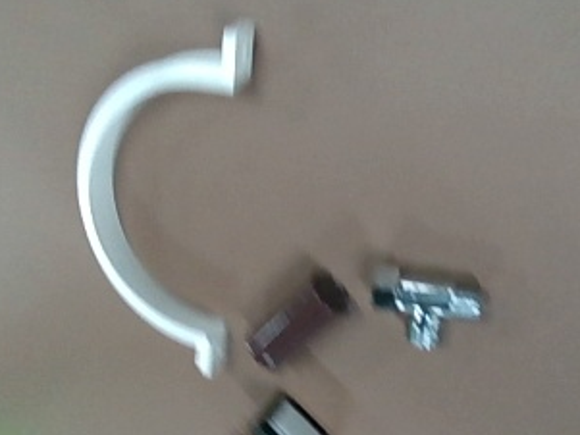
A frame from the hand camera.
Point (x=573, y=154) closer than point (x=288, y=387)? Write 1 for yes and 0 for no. 1
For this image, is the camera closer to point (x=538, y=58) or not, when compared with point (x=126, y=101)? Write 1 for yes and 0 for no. 1
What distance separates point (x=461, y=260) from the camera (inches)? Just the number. 15.8
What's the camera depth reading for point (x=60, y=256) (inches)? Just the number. 19.5
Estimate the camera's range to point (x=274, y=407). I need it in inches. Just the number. 18.1
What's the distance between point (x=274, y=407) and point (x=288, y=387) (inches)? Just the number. 0.6
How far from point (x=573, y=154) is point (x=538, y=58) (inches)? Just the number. 1.9
